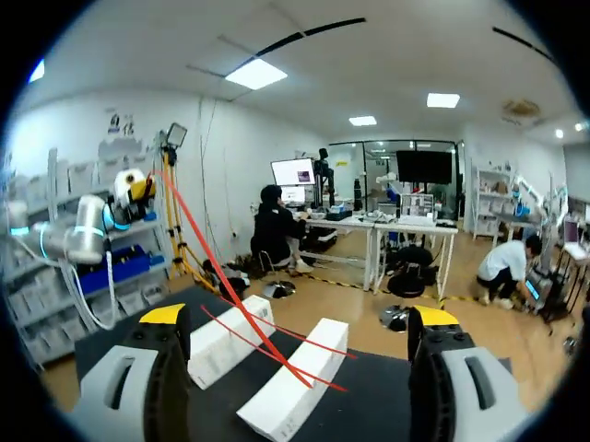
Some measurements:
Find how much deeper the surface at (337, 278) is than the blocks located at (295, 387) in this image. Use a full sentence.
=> The depth of the surface at (337, 278) exceeds that of the blocks located at (295, 387) by 2.06 m.
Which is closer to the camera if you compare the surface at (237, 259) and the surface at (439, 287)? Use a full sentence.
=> Depth-wise, of the surface at (237, 259) and the surface at (439, 287), the nearer is the surface at (439, 287).
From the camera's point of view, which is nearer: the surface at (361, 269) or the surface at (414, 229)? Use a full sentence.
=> In the depth comparison of the surface at (361, 269) and the surface at (414, 229), the closer one is the surface at (414, 229).
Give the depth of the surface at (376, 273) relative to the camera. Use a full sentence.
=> The distance between the lens and the surface at (376, 273) is 1.79 m.
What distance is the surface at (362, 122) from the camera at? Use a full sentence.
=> The range from the camera to the surface at (362, 122) is 4.09 m.
